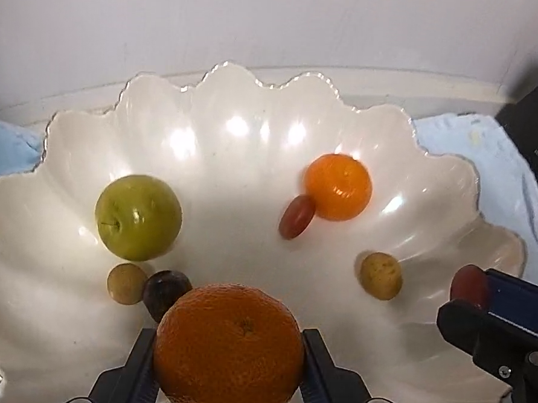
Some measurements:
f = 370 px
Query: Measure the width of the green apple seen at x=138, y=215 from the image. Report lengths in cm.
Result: approximately 5 cm
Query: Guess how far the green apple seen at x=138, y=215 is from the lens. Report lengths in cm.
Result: approximately 19 cm
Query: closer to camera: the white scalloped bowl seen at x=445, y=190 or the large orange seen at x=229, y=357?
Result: the large orange
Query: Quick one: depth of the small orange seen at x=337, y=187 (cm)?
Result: approximately 22 cm
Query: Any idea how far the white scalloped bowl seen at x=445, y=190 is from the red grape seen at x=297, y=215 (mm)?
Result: approximately 98 mm
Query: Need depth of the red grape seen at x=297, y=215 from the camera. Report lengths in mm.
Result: approximately 220 mm
